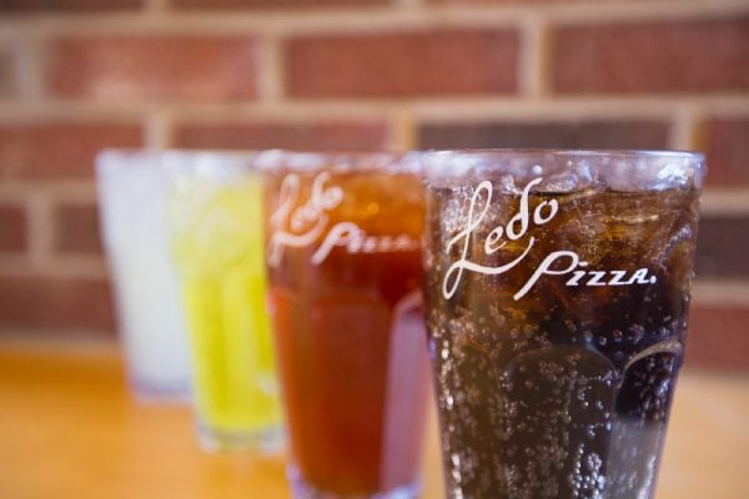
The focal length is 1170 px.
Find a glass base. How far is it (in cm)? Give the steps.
Pixel: (240, 439)
Edge pixels: (197, 438), (282, 442)
Size in pixels = √((282 − 197)² + (442 − 438)²) = 85 px
Real size ≈ 4.7 cm
Depth = focal length × real size ÷ size in pixels = 1170 × 4.7 ÷ 85 = 64.7 cm
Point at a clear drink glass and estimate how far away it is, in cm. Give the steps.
Pixel: (224, 296)
Edge pixels: (206, 151), (244, 448)
Size in pixels = √((244 − 206)² + (448 − 151)²) = 299 px
Real size ≈ 16.6 cm
Depth = focal length × real size ÷ size in pixels = 1170 × 16.6 ÷ 299 = 65.0 cm
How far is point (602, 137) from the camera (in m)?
0.760
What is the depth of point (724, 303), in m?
0.769
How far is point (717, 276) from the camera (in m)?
0.765
